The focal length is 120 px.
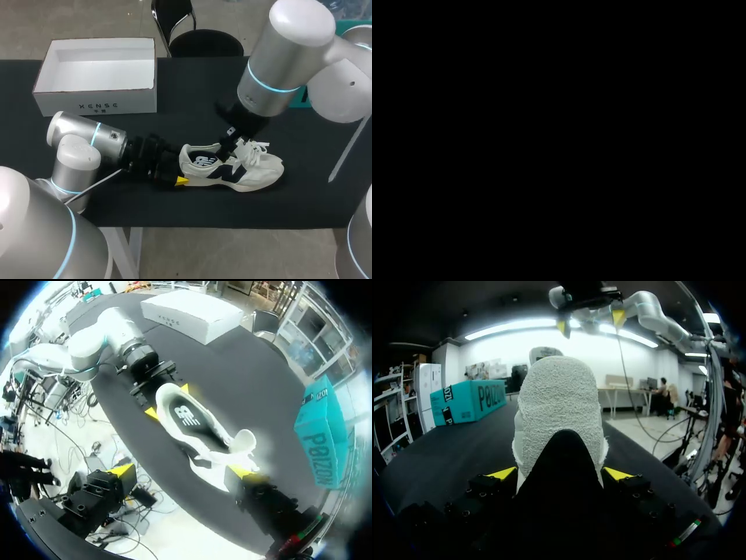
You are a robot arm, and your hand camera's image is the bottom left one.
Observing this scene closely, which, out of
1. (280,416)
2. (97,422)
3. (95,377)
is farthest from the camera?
(97,422)

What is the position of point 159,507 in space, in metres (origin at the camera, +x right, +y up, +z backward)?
(-0.189, -0.723, -0.837)

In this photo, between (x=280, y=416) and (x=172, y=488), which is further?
(x=280, y=416)

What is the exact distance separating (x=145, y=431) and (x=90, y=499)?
26.5cm

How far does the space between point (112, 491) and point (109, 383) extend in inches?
15.05

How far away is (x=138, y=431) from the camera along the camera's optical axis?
307 mm

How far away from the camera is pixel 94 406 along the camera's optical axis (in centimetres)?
114.5

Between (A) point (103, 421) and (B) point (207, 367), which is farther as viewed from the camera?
(A) point (103, 421)

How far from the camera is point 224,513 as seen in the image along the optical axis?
25.5 cm

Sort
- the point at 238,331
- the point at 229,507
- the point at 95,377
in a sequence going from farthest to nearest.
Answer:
the point at 238,331
the point at 95,377
the point at 229,507

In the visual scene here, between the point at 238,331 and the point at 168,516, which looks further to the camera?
the point at 168,516

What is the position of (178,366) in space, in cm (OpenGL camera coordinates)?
(-1.0, 16.9, -34.9)

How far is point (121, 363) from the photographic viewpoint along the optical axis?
35.9 cm

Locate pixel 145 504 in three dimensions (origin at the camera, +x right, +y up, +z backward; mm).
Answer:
(-300, -684, -811)

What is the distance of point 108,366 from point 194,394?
0.331 m

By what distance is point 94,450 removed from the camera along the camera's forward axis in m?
1.033

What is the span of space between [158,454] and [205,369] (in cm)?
27.5

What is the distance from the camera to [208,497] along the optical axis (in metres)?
0.268

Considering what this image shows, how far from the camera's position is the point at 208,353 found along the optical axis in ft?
1.186

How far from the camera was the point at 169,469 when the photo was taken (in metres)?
0.286

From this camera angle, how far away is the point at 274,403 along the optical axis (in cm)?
32.3

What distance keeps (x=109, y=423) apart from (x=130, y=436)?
100.2cm

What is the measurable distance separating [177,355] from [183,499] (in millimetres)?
427
